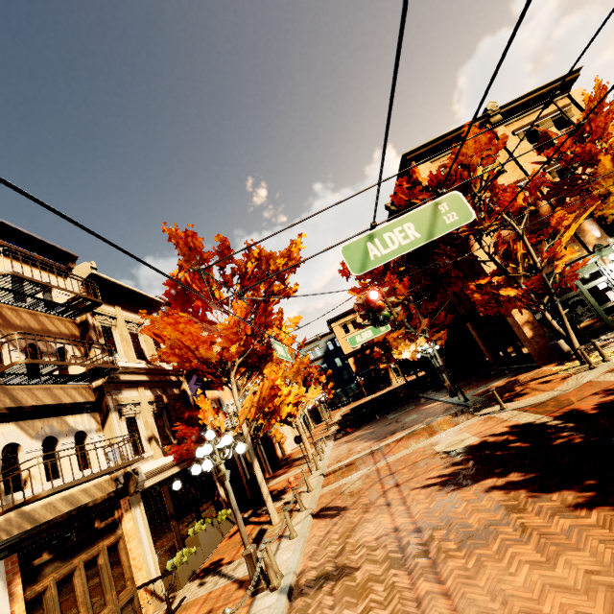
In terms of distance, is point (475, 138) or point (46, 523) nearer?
point (46, 523)

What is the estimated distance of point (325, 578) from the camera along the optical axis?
658cm

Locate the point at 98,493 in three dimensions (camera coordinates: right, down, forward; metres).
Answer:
(-6.09, 5.45, 8.96)

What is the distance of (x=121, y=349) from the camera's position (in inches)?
494

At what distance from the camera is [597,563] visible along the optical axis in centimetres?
405

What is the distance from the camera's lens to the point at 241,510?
50.0 feet

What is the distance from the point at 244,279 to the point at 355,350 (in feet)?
146

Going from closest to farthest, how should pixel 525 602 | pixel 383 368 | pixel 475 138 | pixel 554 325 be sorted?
pixel 525 602 → pixel 475 138 → pixel 554 325 → pixel 383 368

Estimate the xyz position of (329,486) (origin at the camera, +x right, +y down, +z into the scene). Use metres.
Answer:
(0.94, 7.47, 12.74)

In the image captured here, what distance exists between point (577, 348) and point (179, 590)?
620 inches

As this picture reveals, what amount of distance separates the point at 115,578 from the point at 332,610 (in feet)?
21.4

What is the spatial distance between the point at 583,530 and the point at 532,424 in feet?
17.7

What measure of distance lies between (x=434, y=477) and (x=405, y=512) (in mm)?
1766

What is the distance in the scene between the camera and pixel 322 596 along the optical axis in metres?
6.02

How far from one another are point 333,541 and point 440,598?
13.0ft

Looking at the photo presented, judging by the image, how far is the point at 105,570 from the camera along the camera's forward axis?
7.98 meters

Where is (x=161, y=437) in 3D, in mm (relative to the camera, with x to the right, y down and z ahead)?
(-5874, 5292, 12406)

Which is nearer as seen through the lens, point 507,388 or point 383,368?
point 507,388

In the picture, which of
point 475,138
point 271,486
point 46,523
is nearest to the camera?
point 46,523

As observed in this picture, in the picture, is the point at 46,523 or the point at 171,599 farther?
the point at 171,599

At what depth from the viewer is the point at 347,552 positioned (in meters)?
7.18

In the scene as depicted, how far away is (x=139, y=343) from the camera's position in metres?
13.9

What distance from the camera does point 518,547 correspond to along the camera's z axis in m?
4.93
